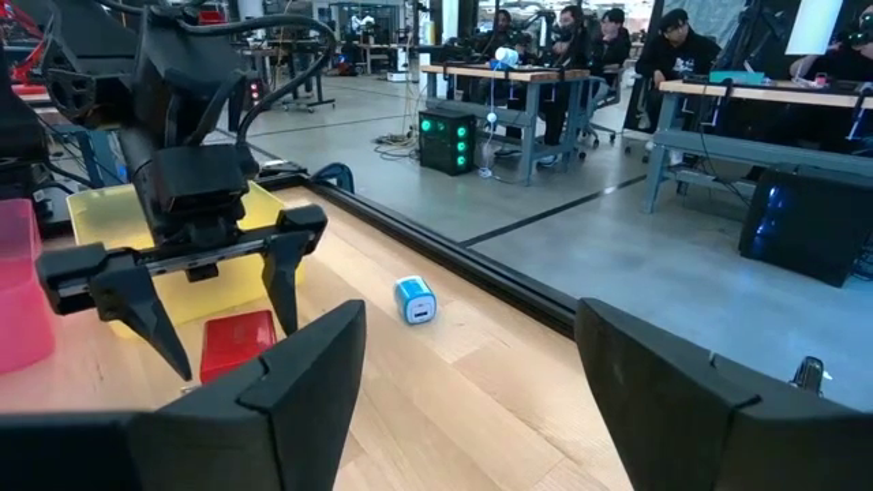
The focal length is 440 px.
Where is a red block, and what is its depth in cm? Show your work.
Position in the image: (238, 334)
Edges: (202, 352), (275, 339)
Apparent size = sqrt((275 - 202)^2 + (352 - 339)^2) = 74 px
Real size ≈ 4.3 cm
Depth = focal length * real size / apparent size = 440 * 4.3 / 74 = 25.6 cm
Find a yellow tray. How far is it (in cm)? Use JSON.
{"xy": [104, 209], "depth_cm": 53.4}
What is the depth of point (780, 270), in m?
2.158
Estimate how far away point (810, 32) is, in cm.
210.4
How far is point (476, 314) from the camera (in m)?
0.410
